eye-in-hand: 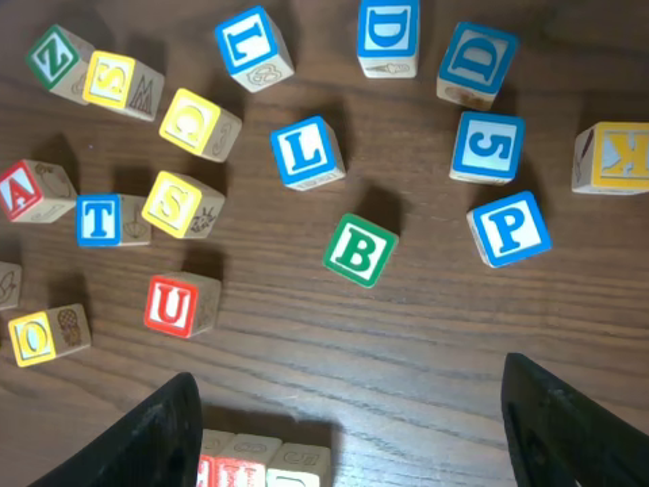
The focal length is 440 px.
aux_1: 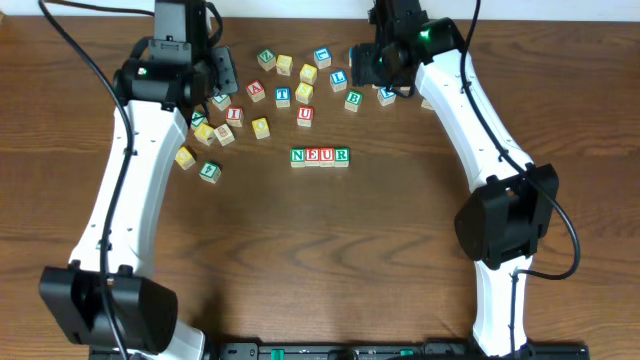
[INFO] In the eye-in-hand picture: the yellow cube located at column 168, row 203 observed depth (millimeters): 251
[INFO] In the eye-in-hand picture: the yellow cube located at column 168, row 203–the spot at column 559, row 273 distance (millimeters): 219
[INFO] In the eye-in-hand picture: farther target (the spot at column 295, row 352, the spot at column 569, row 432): spot at column 295, row 352
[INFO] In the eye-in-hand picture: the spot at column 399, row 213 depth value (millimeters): 250
